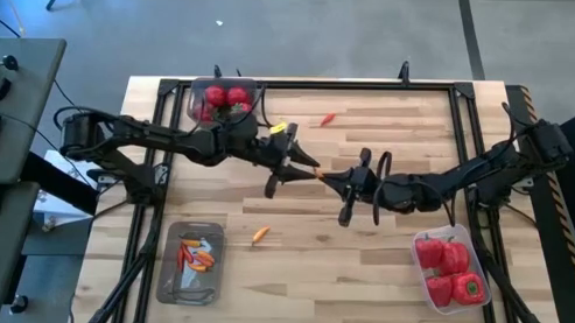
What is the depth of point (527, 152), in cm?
73.4
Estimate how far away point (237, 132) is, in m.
0.750
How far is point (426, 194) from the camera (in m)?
0.794
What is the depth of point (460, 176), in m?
0.749
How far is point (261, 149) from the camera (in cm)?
81.7
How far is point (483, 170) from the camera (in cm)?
71.4
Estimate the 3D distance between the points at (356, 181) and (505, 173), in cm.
34.7
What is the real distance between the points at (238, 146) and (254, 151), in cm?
4.5
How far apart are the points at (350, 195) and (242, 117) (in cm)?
29.7
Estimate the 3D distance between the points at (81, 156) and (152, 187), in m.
0.254
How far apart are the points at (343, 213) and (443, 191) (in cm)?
21.3
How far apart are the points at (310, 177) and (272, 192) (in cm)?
10.2
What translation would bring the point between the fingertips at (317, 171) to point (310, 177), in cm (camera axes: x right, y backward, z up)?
-1.6, 1.0, -1.2
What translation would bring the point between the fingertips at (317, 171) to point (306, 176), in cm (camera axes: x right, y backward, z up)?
-2.7, 1.5, -0.9
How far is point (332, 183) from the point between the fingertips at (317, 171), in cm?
4.3
